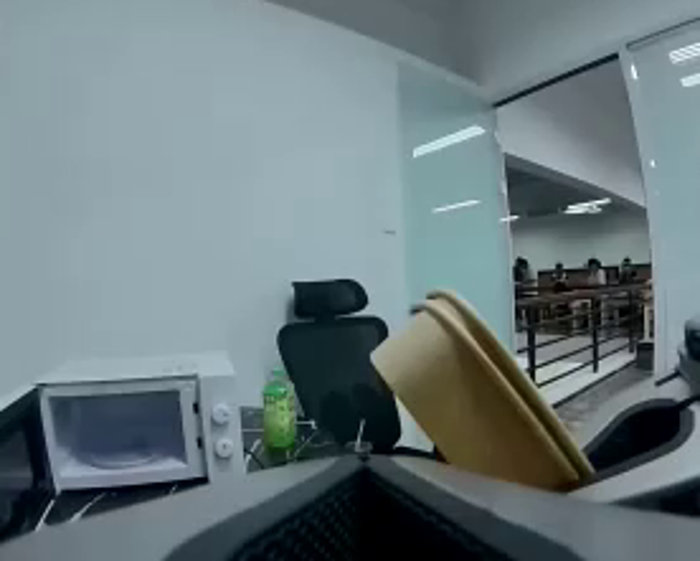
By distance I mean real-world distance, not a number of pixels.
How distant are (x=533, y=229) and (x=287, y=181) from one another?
3727mm

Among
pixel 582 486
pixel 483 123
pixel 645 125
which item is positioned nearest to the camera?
pixel 582 486

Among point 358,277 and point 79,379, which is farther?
point 358,277

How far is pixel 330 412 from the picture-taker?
4.667ft

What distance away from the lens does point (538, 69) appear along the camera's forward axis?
206.5 centimetres

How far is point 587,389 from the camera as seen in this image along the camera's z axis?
3.218 meters

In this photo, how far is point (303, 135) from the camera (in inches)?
66.22

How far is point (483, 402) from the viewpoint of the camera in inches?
6.89

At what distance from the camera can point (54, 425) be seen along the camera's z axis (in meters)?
0.679

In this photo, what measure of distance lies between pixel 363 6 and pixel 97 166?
73.18 inches

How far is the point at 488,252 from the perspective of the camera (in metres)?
2.223

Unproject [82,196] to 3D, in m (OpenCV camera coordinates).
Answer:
(-0.956, -0.295, 1.208)

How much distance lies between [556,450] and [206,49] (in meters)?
1.820

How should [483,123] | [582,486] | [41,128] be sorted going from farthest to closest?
[483,123], [41,128], [582,486]

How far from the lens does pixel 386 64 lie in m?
1.965

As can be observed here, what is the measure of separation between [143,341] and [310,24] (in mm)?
1662

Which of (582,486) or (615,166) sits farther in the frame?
(615,166)

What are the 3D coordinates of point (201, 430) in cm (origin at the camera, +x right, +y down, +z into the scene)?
(-31.9, 32.0, 76.7)

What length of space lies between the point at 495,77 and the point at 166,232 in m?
2.264

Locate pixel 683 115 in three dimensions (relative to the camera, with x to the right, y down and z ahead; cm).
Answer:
(163.3, -82.0, 141.1)

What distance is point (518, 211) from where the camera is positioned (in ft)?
14.365

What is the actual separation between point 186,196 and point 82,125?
0.475 m

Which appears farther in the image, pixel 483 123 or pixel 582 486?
pixel 483 123
